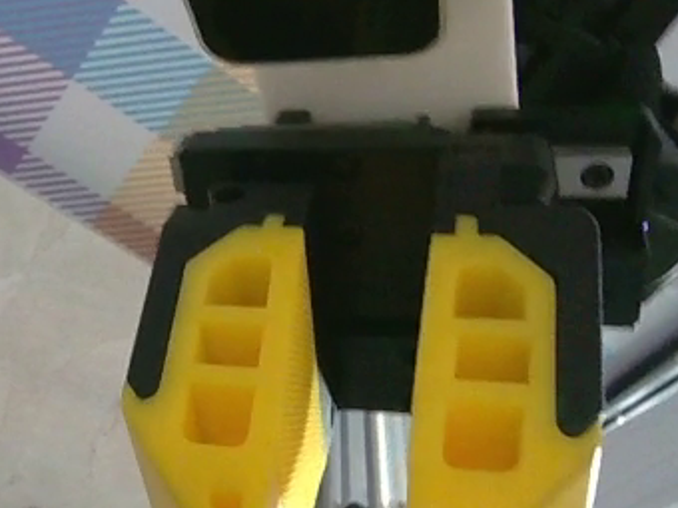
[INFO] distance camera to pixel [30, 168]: 71 cm.
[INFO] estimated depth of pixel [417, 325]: 17 cm.
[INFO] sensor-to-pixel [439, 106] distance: 16 cm.
